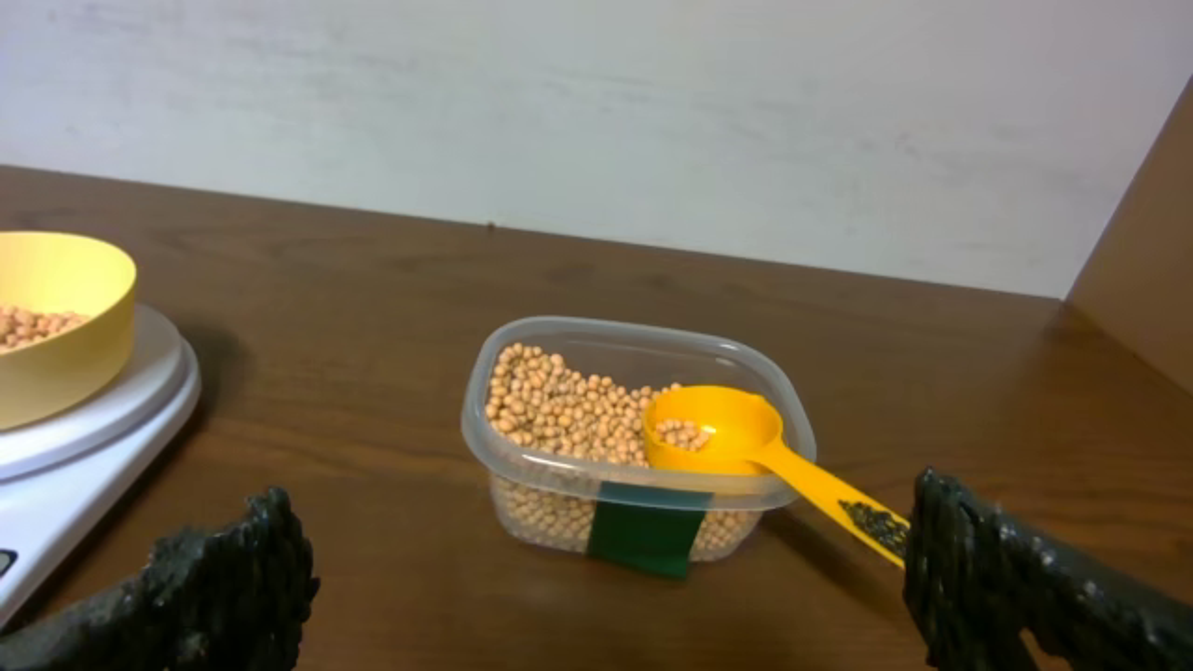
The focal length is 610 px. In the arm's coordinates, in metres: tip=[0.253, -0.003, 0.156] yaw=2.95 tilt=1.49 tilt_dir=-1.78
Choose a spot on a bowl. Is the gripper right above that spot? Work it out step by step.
Bowl: pixel (68, 273)
Spot straight below the gripper: below the image
Offset right in the image ≈ -0.260 m
Offset up in the image ≈ 0.215 m
Image right, in the arm's axes = (cos(yaw), sin(yaw)) = (cos(2.95), sin(2.95)) = (-0.982, 0.190)
Image up, in the arm's axes = (-sin(yaw), cos(yaw)) = (-0.190, -0.982)
Move = offset right × image right + offset up × image up = -0.260 × (-0.982, 0.190) + 0.215 × (-0.190, -0.982) = (0.214, -0.261) m
Target = tip + move = (0.253, -0.003) + (0.214, -0.261) = (0.467, -0.264) m
Distance to move = √(0.214² + (-0.261)²) = 0.338 m
Lined up (within 0.02 m)? 0.338 ≥ 0.02, so no
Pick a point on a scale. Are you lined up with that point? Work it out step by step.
Scale: pixel (77, 455)
Spot straight below the gripper: below the image
Offset right in the image ≈ -0.213 m
Offset up in the image ≈ 0.139 m
Image right, in the arm's axes = (cos(yaw), sin(yaw)) = (cos(2.95), sin(2.95)) = (-0.982, 0.190)
Image up, in the arm's axes = (-sin(yaw), cos(yaw)) = (-0.190, -0.982)
Move = offset right × image right + offset up × image up = -0.213 × (-0.982, 0.190) + 0.139 × (-0.190, -0.982) = (0.183, -0.177) m
Target = tip + move = (0.253, -0.003) + (0.183, -0.177) = (0.436, -0.180) m
Distance to move = √(0.183² + (-0.177)²) = 0.255 m
Lined up (within 0.02 m)? 0.255 ≥ 0.02, so no
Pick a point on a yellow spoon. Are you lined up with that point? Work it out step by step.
Yellow spoon: pixel (731, 459)
Spot straight below the gripper: below the image
Offset right in the image ≈ 0.075 m
Offset up in the image ≈ 0.143 m
Image right, in the arm's axes = (cos(yaw), sin(yaw)) = (cos(2.95), sin(2.95)) = (-0.982, 0.190)
Image up, in the arm's axes = (-sin(yaw), cos(yaw)) = (-0.190, -0.982)
Move = offset right × image right + offset up × image up = 0.075 × (-0.982, 0.190) + 0.143 × (-0.190, -0.982) = (-0.101, -0.126) m
Target = tip + move = (0.253, -0.003) + (-0.101, -0.126) = (0.152, -0.129) m
Distance to move = √((-0.101)² + (-0.126)²) = 0.161 m
Lined up (within 0.02 m)? 0.161 ≥ 0.02, so no
